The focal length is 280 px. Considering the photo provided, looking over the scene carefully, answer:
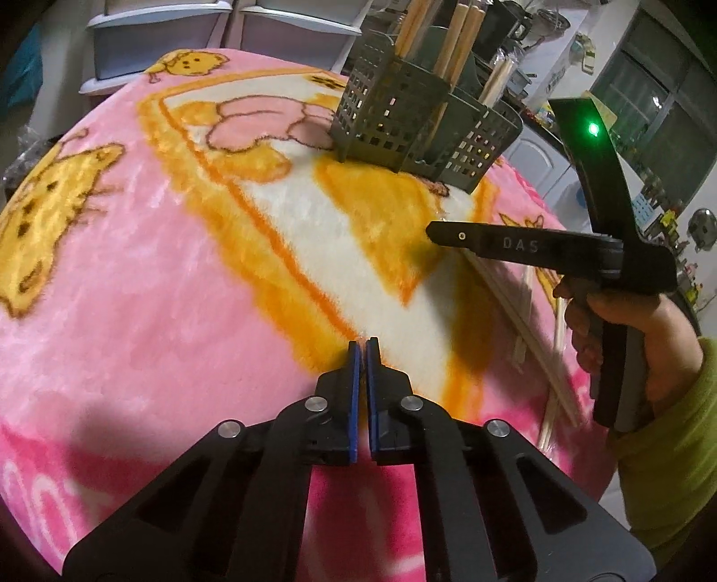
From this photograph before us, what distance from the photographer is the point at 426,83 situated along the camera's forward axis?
0.582 ft

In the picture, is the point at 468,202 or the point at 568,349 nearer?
the point at 568,349

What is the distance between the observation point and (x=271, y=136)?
0.699 ft

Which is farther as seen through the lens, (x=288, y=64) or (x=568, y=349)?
(x=288, y=64)

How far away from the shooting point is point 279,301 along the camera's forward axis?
12.7 cm

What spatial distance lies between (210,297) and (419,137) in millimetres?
223

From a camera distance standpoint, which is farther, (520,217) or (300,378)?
(520,217)

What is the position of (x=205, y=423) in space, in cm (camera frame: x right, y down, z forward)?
(-5.8, 5.2, 8.3)

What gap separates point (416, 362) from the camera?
13.6 cm

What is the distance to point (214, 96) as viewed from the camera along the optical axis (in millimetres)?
232

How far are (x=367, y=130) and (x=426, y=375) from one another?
19.8 cm

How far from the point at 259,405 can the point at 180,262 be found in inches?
3.11

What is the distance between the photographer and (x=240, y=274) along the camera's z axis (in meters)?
0.126

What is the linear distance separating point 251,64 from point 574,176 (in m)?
1.640

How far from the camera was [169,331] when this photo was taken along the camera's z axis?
0.316 feet

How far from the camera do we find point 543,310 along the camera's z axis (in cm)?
22.2

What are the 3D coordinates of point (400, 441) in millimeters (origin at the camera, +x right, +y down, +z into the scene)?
(12, 43, 67)

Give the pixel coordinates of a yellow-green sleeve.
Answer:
(672, 448)
